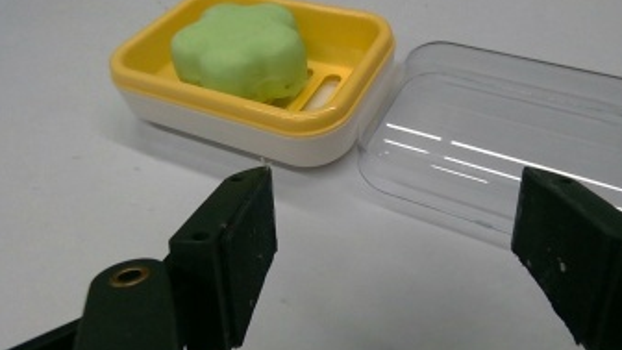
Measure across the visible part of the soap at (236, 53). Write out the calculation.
Physical size ≈ 6.4 cm
Opposite edges: (171, 53), (306, 53)
Size in the image = 306 - 171 = 135 px
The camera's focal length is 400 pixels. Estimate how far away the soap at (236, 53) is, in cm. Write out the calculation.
Depth = focal length × physical size / size in the image = 400 × 6.4 / 135 = 19.0 cm
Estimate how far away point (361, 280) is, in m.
0.156
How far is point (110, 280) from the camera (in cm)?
6.5
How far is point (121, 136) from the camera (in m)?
0.215
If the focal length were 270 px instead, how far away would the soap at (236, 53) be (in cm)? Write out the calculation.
Depth = focal length × physical size / size in the image = 270 × 6.4 / 135 = 12.8 cm
